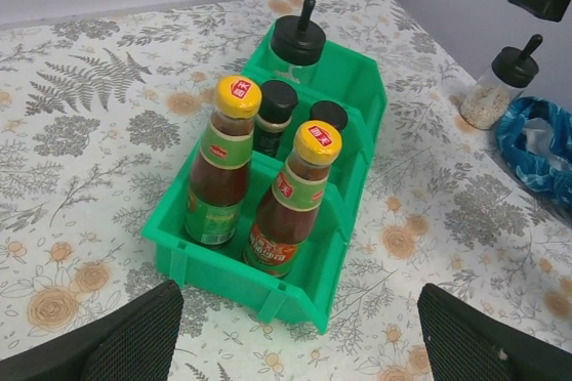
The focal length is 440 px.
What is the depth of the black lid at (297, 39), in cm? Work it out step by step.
True size ≈ 6.1 cm
Edges: (290, 15), (305, 65)
Size in the image = sqrt((305 - 290)^2 + (65 - 15)^2) = 52 px
Distance = focal length * true size / size in the image = 440 * 6.1 / 52 = 51.6 cm
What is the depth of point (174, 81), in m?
0.563
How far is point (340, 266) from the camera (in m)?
0.443
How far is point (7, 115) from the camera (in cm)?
46.7
